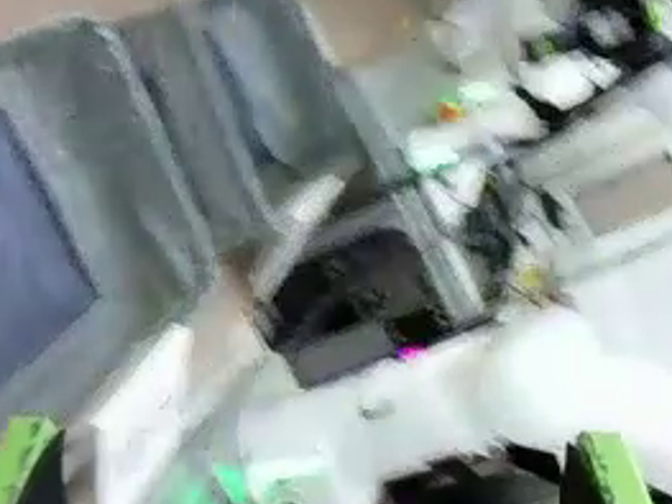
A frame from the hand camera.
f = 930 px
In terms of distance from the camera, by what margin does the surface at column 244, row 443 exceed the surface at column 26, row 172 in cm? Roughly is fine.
37 centimeters
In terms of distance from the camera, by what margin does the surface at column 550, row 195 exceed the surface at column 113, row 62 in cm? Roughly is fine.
235 centimeters
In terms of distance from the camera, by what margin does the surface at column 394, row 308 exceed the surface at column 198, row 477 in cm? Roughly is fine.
138 centimeters
